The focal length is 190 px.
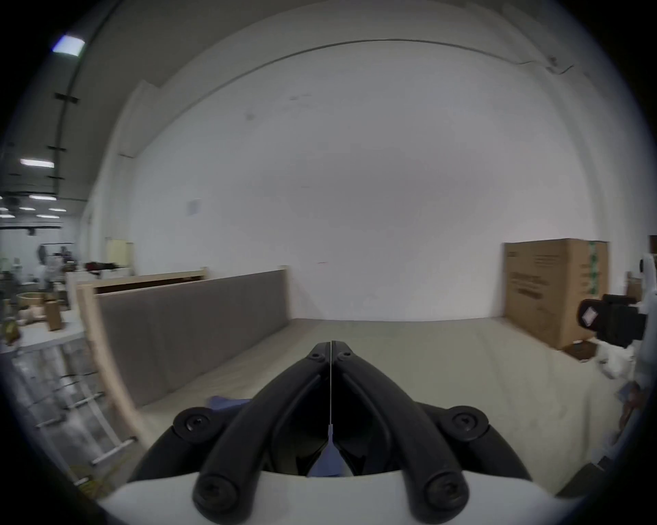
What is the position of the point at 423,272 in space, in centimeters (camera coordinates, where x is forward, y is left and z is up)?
(112.5, -59.3, -5.9)

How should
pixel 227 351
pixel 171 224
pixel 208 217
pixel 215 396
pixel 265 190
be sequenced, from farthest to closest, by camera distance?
pixel 171 224, pixel 208 217, pixel 265 190, pixel 227 351, pixel 215 396

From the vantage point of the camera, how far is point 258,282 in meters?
0.994

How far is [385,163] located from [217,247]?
1512 millimetres

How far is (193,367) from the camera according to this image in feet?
1.722

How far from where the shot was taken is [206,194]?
157.4 cm

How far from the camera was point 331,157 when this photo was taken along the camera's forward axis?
1.250m

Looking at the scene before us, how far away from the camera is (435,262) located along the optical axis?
110.2 cm

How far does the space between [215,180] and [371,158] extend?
1405mm

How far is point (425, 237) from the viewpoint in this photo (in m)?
1.113

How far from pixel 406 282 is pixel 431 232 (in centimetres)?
35.4

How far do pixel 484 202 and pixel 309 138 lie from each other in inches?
52.57

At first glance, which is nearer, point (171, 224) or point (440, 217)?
point (440, 217)

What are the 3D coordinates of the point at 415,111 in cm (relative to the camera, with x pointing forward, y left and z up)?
(106.8, -64.7, 113.3)

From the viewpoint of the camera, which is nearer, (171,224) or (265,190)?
(265,190)

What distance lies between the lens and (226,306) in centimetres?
74.3

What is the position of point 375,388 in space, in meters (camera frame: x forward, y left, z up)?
(0.065, -0.018, -0.049)

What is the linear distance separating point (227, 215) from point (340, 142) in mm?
1102

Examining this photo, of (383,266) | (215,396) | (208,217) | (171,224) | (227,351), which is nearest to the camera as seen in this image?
(215,396)

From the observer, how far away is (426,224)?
110.8cm

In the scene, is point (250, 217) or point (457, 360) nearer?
point (457, 360)

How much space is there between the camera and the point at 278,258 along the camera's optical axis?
138.3 cm

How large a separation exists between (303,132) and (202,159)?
3.884 feet
